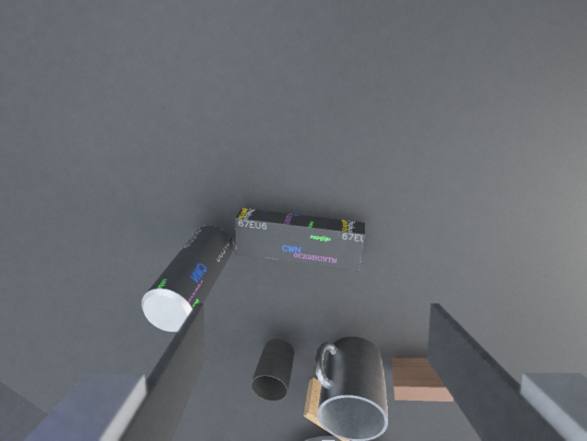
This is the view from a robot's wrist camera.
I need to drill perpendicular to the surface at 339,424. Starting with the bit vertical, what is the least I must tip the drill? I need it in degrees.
90
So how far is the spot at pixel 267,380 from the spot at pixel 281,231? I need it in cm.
24
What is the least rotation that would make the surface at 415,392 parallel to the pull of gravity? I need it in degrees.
90
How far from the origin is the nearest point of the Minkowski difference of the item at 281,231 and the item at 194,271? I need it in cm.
1
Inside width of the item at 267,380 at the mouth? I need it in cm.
5
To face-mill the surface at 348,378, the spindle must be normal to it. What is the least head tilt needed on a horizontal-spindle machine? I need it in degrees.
1
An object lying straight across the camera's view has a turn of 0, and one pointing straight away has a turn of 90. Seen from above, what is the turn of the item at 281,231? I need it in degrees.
3
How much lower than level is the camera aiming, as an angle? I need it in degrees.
60
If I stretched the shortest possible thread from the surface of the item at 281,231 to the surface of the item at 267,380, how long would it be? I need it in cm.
15
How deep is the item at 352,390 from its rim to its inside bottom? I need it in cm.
9
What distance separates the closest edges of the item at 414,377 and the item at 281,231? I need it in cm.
17
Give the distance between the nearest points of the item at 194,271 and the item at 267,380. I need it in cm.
14
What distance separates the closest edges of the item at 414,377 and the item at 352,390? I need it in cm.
1
